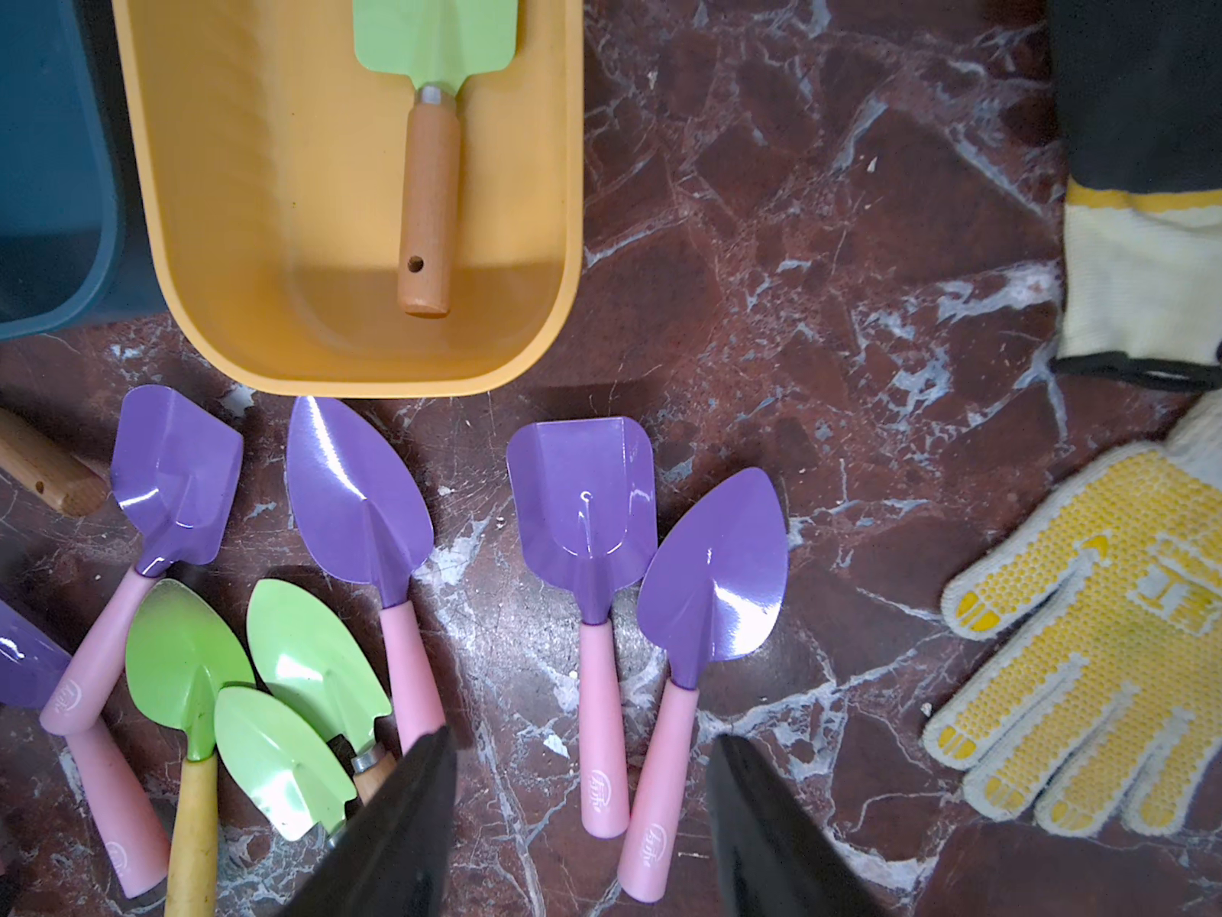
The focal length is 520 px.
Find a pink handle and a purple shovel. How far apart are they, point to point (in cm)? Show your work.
Pink handle: pixel (73, 708), depth ≈ 28.8 cm
Purple shovel: pixel (583, 482), depth ≈ 25.0 cm
Offset across the image ≈ 31.0 cm
Depth offset = 28.8 − 25.0 = 3.8 cm
Distance = √(offset across the image² + depth offset²) = √(31.0² + 3.8²) = 31.2 cm
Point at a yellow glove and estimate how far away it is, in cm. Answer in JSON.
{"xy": [1163, 562], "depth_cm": 23.6}
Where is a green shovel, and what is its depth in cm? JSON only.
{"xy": [185, 654], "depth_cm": 29.8}
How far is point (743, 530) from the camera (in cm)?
24.8
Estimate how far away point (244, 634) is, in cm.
30.2
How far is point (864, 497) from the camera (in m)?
0.254
